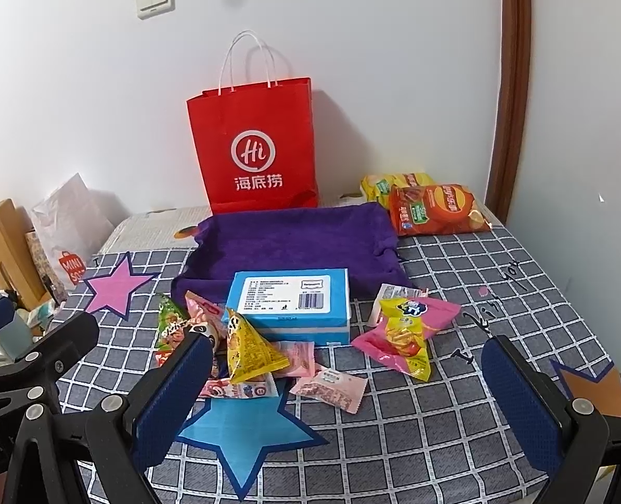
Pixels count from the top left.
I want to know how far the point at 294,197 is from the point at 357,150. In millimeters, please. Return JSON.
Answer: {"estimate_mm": 197}
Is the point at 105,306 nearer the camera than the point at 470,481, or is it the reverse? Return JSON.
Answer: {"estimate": "point at 470,481"}
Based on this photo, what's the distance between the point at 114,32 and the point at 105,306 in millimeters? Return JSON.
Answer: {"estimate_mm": 587}
